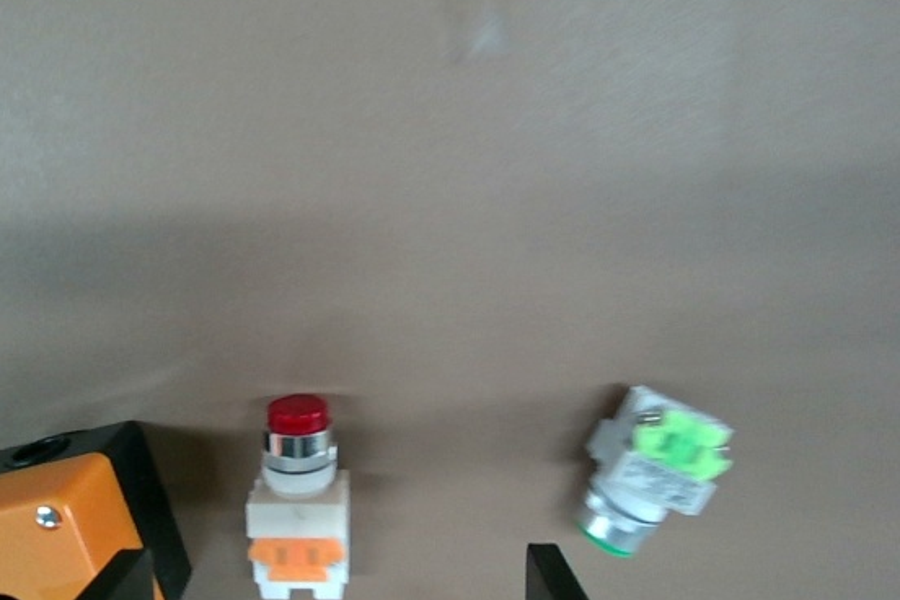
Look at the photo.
Quick one: fingertip distance to the red button (cm)?
Answer:
Around 7.6 cm, I'd say.
